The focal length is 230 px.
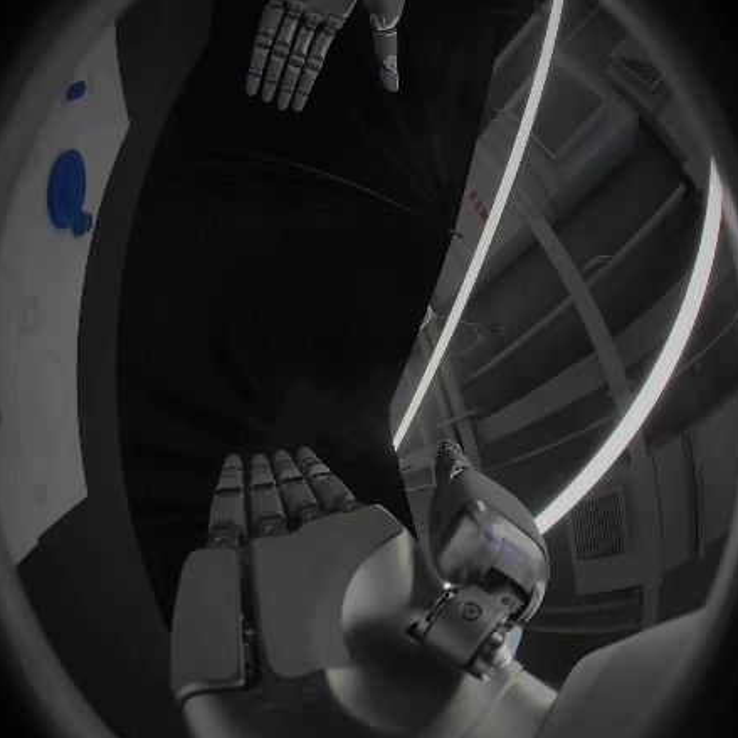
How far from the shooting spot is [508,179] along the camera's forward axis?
1159 mm

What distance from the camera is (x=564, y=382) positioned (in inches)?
58.44

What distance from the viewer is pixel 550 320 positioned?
1.551 meters

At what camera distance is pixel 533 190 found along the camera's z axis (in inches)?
55.09

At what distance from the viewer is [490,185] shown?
187.4 cm

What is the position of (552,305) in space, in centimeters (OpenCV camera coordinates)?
(167.1, -47.5, 164.9)

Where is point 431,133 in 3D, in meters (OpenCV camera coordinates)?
(0.253, -0.756, 0.706)

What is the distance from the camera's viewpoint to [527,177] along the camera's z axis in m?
1.423

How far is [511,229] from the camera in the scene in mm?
1659

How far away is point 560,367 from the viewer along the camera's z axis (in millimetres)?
1602

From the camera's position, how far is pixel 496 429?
2.205m

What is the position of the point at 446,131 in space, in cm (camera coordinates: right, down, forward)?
(32.7, -79.6, 72.3)
